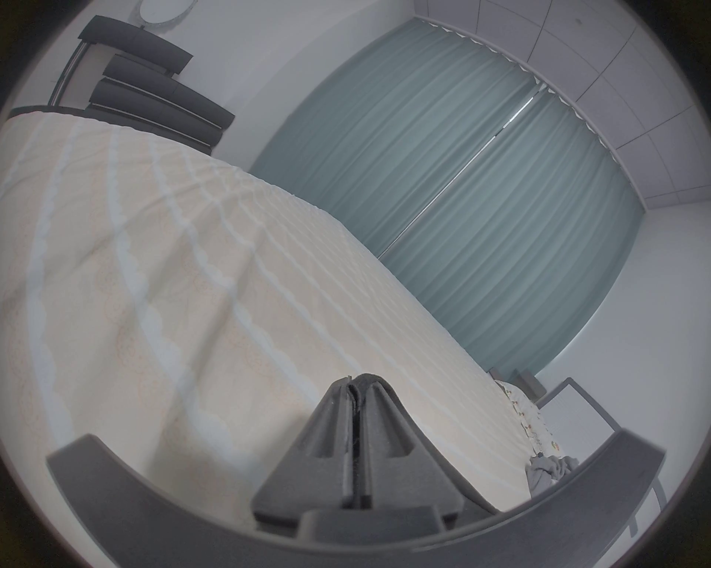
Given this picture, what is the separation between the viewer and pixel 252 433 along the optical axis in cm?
8.6

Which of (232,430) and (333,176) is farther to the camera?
(333,176)

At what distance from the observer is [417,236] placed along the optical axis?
135.1 cm

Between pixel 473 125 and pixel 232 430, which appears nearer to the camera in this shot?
pixel 232 430

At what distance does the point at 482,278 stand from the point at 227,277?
4.965ft

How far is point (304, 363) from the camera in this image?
0.535ft

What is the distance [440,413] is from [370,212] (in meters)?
1.40

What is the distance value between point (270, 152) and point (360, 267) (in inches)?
72.88

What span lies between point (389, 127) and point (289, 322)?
5.770 ft

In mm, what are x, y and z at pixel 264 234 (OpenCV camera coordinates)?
(-148, -80, 289)

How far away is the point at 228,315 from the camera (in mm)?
136

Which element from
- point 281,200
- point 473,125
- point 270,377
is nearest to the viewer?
point 270,377

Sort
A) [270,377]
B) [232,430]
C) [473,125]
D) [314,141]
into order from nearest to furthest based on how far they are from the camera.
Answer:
[232,430], [270,377], [473,125], [314,141]

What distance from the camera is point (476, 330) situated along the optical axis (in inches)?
51.19

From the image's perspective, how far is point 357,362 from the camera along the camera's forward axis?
22.1 centimetres

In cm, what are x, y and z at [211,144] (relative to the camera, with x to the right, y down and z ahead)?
(-129.7, -126.2, 123.2)

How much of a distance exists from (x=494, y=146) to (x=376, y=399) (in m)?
1.84

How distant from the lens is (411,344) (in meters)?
0.41

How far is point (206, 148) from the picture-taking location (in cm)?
123.3

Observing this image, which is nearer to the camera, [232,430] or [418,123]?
[232,430]

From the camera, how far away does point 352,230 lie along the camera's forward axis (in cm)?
148.9

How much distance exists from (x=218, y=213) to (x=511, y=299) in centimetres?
169.7

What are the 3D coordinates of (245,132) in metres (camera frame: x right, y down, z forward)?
(-1.030, -1.424, 1.349)
